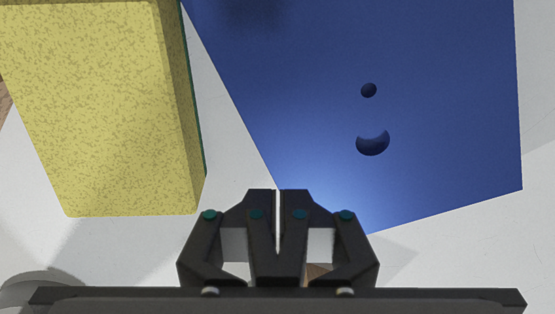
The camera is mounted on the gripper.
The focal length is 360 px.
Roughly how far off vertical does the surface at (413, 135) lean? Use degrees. 90
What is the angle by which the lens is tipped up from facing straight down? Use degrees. 33
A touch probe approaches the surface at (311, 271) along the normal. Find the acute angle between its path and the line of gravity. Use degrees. 90
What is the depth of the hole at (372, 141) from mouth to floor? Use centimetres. 0.5
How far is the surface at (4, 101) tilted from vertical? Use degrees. 0
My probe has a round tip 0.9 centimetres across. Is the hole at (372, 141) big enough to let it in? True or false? true
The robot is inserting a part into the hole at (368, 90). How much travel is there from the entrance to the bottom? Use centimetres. 0.4
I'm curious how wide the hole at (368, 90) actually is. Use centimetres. 0.7
